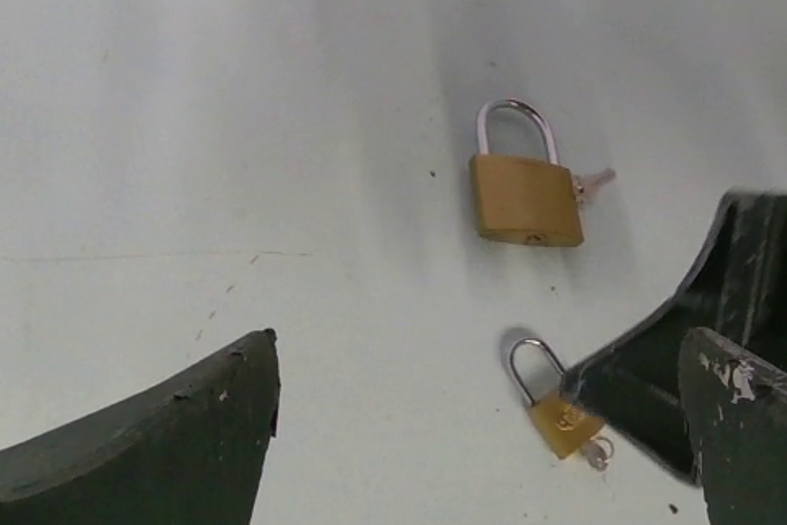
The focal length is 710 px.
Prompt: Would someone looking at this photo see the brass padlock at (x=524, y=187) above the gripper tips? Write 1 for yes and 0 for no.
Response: 1.

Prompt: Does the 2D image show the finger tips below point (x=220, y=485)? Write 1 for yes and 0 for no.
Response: 0.

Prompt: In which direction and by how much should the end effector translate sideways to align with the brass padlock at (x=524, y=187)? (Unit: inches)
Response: Right 1.0 inches.

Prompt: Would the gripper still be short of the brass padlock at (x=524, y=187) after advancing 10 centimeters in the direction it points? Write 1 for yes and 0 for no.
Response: 1

